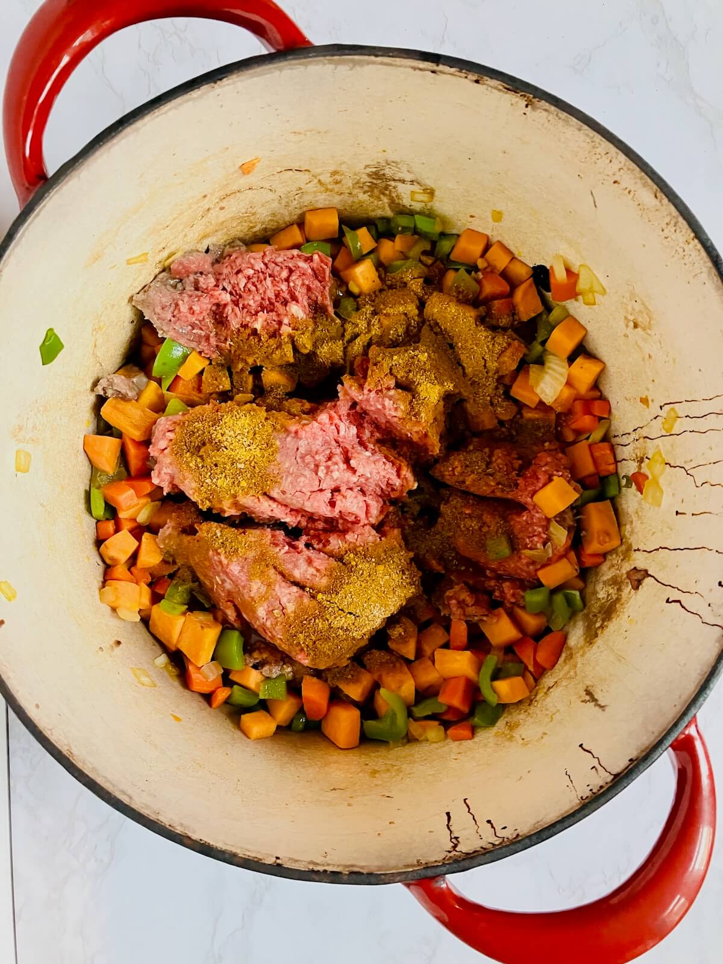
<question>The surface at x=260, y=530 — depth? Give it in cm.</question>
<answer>45.1 cm</answer>
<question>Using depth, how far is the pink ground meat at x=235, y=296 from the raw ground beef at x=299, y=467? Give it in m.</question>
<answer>0.075 m</answer>
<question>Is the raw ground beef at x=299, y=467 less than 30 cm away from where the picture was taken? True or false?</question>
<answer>false</answer>
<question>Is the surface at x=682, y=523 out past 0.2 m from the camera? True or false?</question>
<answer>true</answer>
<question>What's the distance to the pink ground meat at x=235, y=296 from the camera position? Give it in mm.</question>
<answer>456 mm</answer>
